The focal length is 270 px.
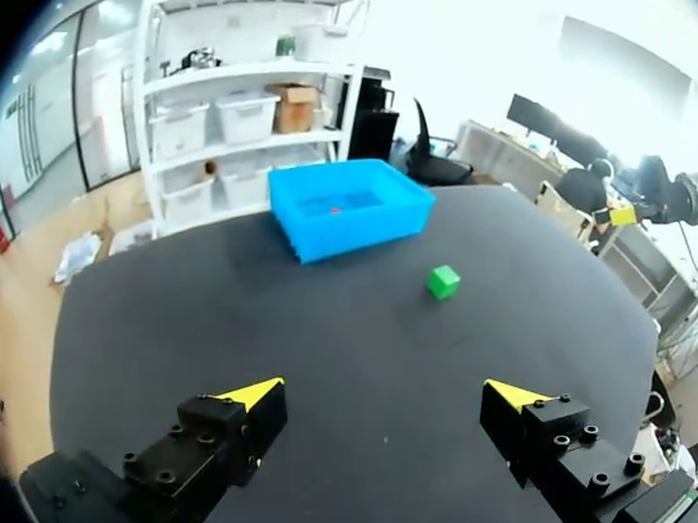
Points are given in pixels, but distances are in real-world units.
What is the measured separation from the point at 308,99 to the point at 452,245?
1194 millimetres

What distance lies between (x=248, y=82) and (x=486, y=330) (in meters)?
1.802

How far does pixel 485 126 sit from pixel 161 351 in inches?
110.34

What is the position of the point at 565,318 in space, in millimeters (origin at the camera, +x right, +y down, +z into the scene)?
(363, 91, 343)

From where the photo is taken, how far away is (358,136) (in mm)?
1640

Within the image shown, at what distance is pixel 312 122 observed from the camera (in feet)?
4.427

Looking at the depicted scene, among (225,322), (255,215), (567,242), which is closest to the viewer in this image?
(225,322)

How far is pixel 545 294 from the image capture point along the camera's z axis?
38.5cm

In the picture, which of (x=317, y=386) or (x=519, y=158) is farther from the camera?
(x=519, y=158)

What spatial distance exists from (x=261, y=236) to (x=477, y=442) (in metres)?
0.397

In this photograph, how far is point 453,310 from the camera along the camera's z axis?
1.095 ft

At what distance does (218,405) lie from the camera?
71 millimetres

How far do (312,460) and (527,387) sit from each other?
0.849 ft

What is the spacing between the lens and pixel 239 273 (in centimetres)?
34.1

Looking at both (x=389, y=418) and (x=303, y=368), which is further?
(x=303, y=368)

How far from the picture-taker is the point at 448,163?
1547 mm

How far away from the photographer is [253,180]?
4.621 feet

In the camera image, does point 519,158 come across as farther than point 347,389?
Yes

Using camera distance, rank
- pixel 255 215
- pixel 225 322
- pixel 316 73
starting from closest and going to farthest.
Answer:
pixel 225 322 → pixel 255 215 → pixel 316 73

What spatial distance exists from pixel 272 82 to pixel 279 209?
5.060ft

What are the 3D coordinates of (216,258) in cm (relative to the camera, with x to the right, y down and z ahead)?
(-19.2, -0.8, 35.9)

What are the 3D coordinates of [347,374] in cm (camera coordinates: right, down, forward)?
(-0.4, 11.2, 25.3)

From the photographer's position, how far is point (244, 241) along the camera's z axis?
1.285ft
